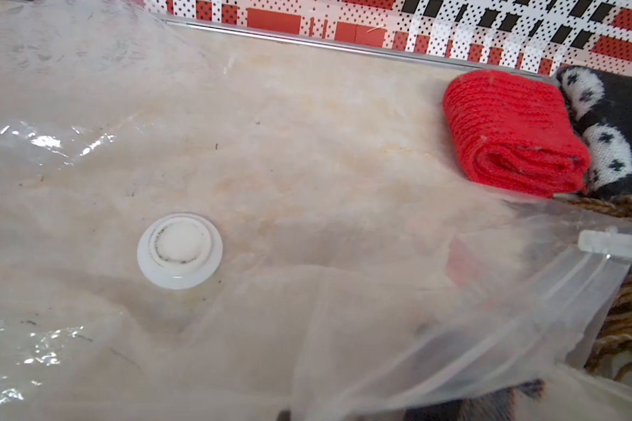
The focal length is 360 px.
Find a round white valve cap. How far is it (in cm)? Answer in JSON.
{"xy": [180, 244], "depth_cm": 25.2}
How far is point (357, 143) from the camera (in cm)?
34.4
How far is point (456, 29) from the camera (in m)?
0.481
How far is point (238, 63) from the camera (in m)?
0.379
